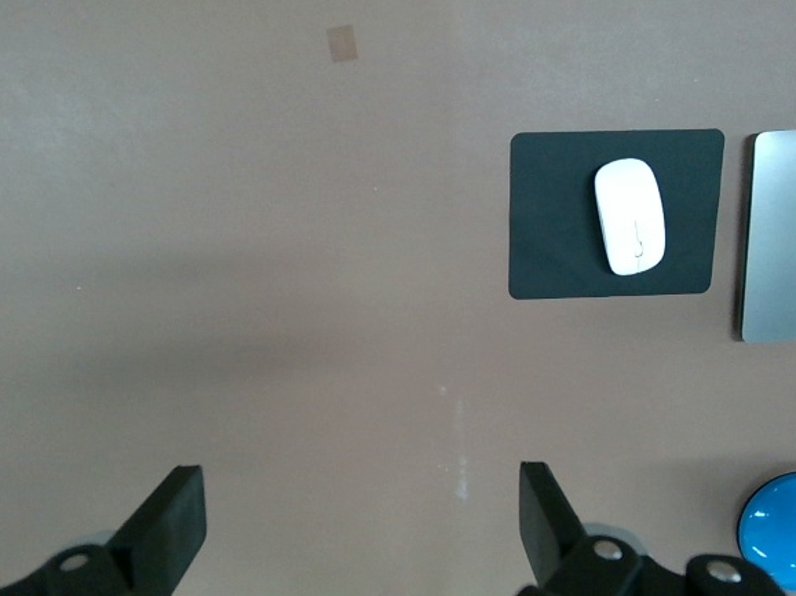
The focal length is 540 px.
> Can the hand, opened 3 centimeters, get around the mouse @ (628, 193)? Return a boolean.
False
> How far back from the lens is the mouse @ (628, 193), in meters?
Approximately 0.507 meters.
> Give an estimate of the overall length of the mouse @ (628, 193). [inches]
It comes to about 4.4 inches.
